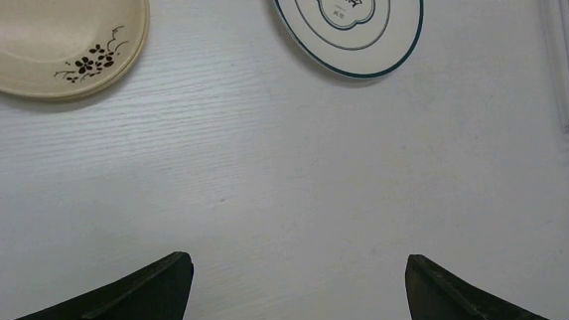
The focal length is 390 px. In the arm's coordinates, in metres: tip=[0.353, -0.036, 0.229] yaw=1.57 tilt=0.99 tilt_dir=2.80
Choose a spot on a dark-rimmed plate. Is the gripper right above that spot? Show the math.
Dark-rimmed plate: at (348, 21)
Where the gripper would land: (197, 242)
Error right in the image: about 0.148 m
Error up in the image: about 0.225 m
Image right, in the arm's axes = (cos(yaw), sin(yaw)) = (cos(1.57), sin(1.57)) = (0.001, 1.000)
Image up, in the arm's axes = (-sin(yaw), cos(yaw)) = (-1.000, 0.001)
Move = error right * image right + error up * image up = 0.148 * (0.001, 1.000) + 0.225 * (-1.000, 0.001) = (-0.225, 0.148) m
Goal = tip + move = (0.353, -0.036) + (-0.225, 0.148) = (0.128, 0.112) m
Distance to move = sqrt((-0.225)^2 + 0.148^2) = 0.269 m
Lined up (within 0.02 m)? 0.269 >= 0.02, so no
